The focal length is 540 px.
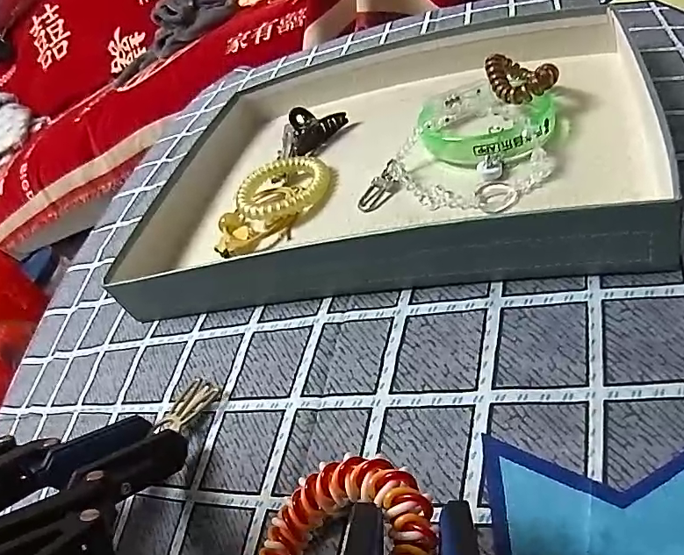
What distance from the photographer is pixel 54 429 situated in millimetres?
287

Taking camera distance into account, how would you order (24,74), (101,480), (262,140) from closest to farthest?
1. (101,480)
2. (262,140)
3. (24,74)

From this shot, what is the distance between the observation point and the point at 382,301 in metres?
0.23

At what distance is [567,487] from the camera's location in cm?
14.4

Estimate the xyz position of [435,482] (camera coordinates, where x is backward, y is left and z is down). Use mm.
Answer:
(-166, -30, 67)

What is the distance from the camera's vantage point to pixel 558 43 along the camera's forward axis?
31.9cm

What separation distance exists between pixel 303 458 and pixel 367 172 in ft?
0.56

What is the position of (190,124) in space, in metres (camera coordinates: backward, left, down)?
(-0.526, 0.156, -0.161)

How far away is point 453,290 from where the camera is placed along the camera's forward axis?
0.22 meters

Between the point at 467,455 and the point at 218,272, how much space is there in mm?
146

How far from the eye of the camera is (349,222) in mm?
279

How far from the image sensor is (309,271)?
0.24m

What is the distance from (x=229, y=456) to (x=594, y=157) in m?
0.22

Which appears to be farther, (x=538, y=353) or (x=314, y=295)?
(x=314, y=295)

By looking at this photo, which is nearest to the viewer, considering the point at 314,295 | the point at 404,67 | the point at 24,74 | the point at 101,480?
the point at 101,480

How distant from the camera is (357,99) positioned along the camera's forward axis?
38.9cm

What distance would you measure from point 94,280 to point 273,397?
0.24 m

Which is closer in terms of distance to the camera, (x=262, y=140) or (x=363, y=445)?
(x=363, y=445)

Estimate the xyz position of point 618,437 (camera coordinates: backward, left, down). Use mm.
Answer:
(-147, -86, 48)

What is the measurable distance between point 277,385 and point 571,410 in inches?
4.77

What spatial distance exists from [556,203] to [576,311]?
62 millimetres

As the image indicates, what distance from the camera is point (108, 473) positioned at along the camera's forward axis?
7.01 inches
